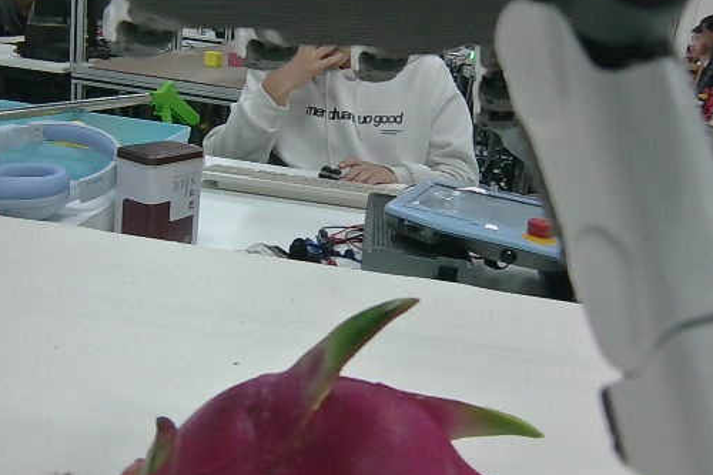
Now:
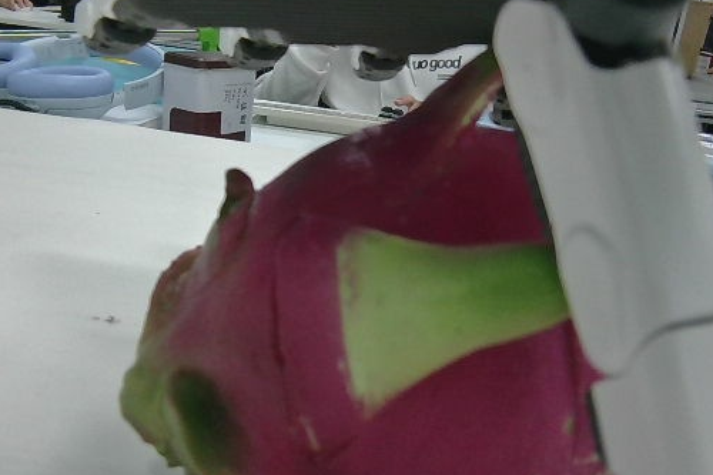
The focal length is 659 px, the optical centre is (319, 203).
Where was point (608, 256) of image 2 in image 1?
out of view
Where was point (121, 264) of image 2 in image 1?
[78, 410]
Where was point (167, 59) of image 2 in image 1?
[119, 153]
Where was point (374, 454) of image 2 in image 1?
out of view
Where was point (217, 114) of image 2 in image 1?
[166, 204]
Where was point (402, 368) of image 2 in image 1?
out of view
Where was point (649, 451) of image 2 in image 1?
out of view
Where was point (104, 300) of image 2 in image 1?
[64, 452]
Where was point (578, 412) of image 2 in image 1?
out of view
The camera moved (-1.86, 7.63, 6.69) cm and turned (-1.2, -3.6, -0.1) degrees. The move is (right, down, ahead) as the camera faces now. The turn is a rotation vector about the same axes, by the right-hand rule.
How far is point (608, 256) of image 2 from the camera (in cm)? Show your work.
Match in image 1: out of view, so can't triangulate
Depth ≈ 7.1 cm
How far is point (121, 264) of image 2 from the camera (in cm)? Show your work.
Match in image 1: (78, 410)
Lens distortion: small
Without the rotation = (78, 410) rotated by (1.2, 3.6, 0.1) degrees = (125, 390)
Disparity in y = 390 - 264 = 126 px
Pixels from centre = 390 - 203 = 187 px
Depth = (focal length · move down - pixels from centre · move ahead) / disparity = (659 · 7.63 - 187 · 6.69) / 126 = (5028.17 - 1251.03) / 126 = 3777.14 / 126 = 30.0 cm
